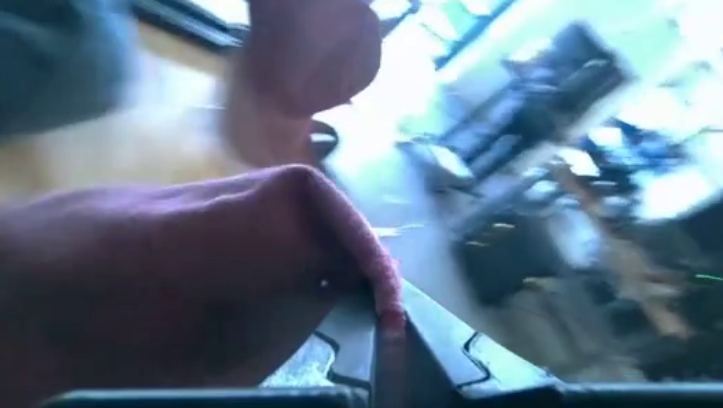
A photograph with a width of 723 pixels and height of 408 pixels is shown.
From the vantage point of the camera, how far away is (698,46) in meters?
3.141

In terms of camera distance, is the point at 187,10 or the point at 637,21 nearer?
the point at 187,10

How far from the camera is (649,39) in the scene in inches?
128.45

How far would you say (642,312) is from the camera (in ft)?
8.425

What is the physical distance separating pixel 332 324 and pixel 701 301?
2989mm

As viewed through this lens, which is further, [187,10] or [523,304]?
[523,304]

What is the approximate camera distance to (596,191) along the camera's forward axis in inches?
120.39

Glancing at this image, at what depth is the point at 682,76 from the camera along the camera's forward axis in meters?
3.155

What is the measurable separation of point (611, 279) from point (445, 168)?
145.2 cm

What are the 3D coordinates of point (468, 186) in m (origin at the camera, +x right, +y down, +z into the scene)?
(0.851, -0.140, 3.612)

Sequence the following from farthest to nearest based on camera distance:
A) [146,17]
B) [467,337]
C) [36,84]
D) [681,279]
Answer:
[681,279], [146,17], [36,84], [467,337]

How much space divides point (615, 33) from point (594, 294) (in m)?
1.950

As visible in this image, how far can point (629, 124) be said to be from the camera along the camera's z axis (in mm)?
3255

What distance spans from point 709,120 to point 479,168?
1.509 metres

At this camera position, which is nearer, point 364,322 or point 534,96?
point 364,322

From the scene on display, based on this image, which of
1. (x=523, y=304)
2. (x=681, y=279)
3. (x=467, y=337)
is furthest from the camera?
(x=523, y=304)

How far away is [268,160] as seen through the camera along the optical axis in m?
0.511

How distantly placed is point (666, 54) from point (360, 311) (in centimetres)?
391.8

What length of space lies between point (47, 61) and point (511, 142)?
3.537m

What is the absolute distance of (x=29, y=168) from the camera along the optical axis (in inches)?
12.49

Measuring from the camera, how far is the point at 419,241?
292.4 cm

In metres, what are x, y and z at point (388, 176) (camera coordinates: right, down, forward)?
(0.188, -0.190, 3.150)

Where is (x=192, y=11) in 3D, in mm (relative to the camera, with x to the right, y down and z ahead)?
(-234, -266, 613)
